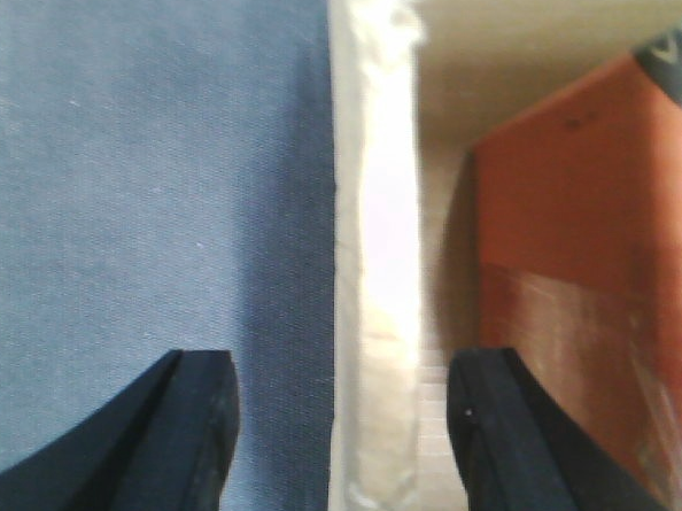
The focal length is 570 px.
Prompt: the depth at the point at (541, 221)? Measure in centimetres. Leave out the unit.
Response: 17.1

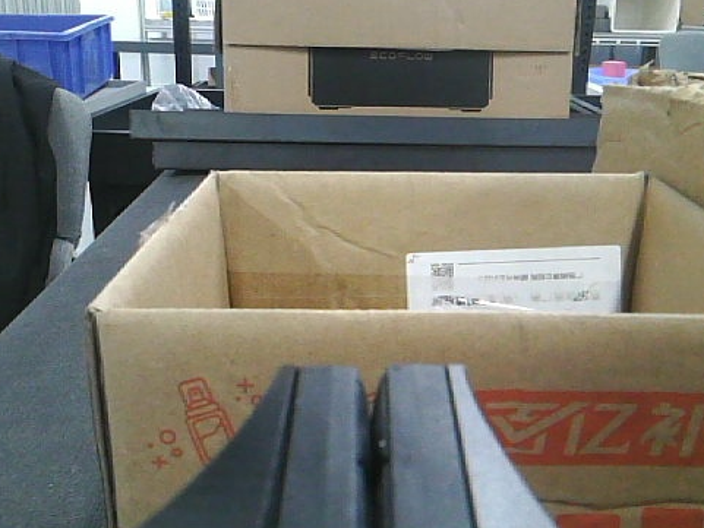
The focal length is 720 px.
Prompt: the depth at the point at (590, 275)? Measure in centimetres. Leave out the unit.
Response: 35.2

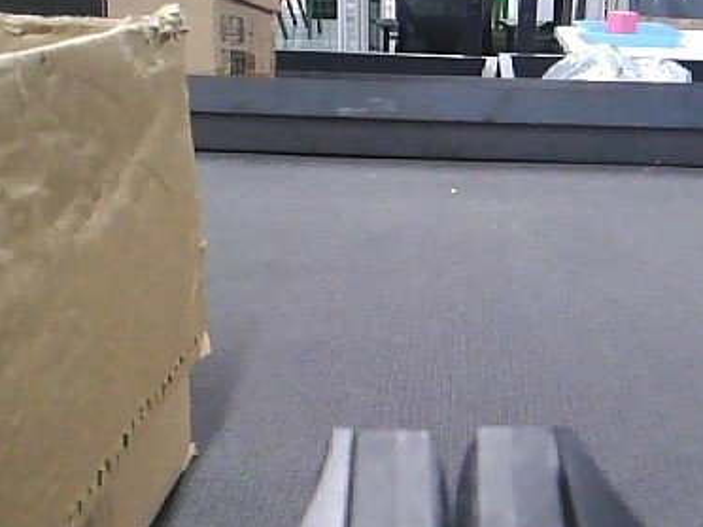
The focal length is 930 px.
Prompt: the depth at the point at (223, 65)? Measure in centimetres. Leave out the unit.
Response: 109.6

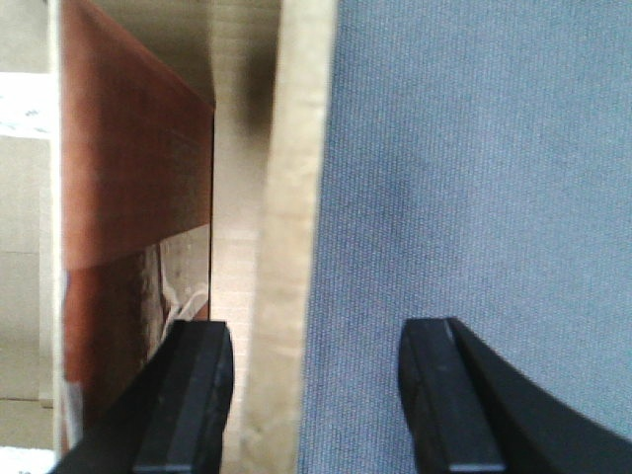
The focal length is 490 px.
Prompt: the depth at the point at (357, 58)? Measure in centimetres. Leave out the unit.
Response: 25.0

